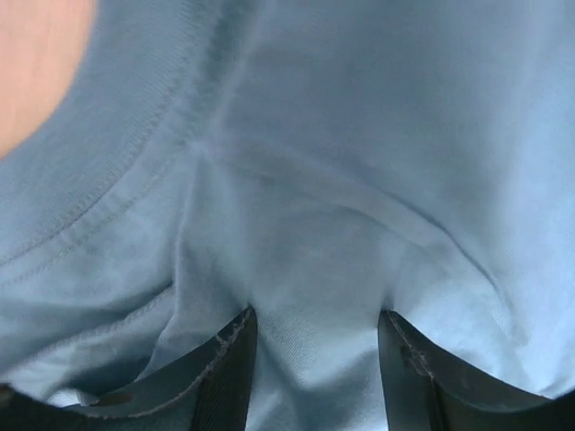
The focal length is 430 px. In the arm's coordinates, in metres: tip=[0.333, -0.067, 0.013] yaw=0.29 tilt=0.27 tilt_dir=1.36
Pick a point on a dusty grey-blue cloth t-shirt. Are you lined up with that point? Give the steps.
Dusty grey-blue cloth t-shirt: pixel (455, 163)
Spot straight below the gripper: (320, 315)
Error right in the picture ≈ 0.039 m
Error up in the picture ≈ 0.054 m
Picture right, in the arm's axes = (cos(yaw), sin(yaw)) = (cos(0.29), sin(0.29)) = (0.958, 0.286)
Picture up, in the arm's axes = (-sin(yaw), cos(yaw)) = (-0.286, 0.958)
Move = error right * picture right + error up * picture up = 0.039 * (0.958, 0.286) + 0.054 * (-0.286, 0.958) = (0.022, 0.063) m
Goal = tip + move = (0.333, -0.067) + (0.022, 0.063) = (0.355, -0.004) m
Distance to move = sqrt(0.022^2 + 0.063^2) = 0.067 m
Lined up (within 0.02 m)? 0.067 >= 0.02, so no
